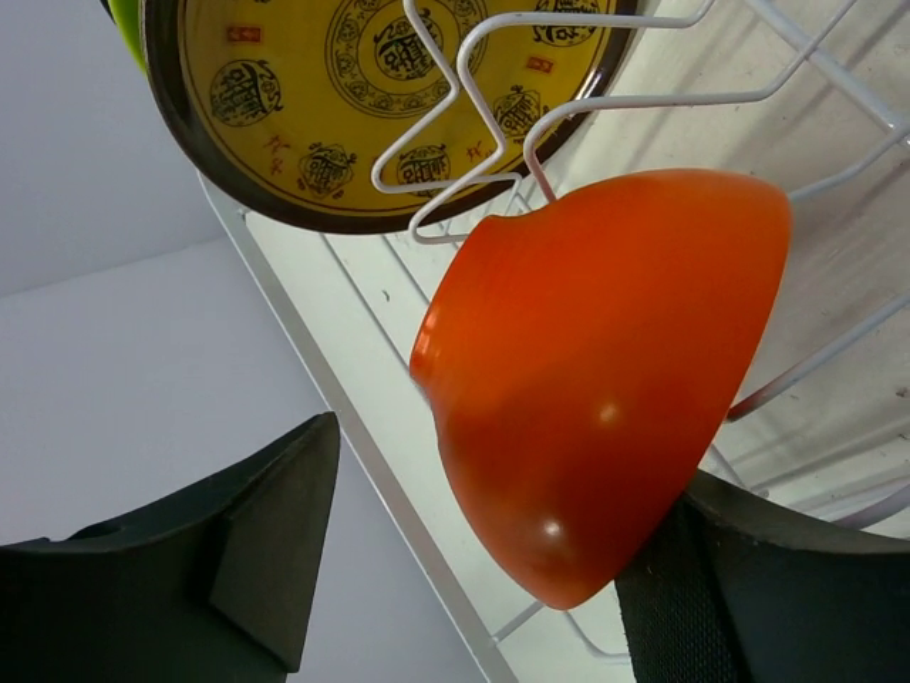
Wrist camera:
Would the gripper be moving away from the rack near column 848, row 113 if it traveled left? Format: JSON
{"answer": true}

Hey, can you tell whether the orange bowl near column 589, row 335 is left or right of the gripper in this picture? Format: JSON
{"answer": "right"}

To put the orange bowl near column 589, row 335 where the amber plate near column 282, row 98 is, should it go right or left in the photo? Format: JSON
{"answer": "left"}

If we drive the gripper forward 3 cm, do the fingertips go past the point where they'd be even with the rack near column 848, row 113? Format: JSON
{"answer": false}

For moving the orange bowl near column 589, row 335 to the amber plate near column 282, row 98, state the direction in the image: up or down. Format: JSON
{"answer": "up"}

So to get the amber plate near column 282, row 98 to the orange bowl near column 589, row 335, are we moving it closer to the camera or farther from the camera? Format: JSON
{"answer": "closer"}

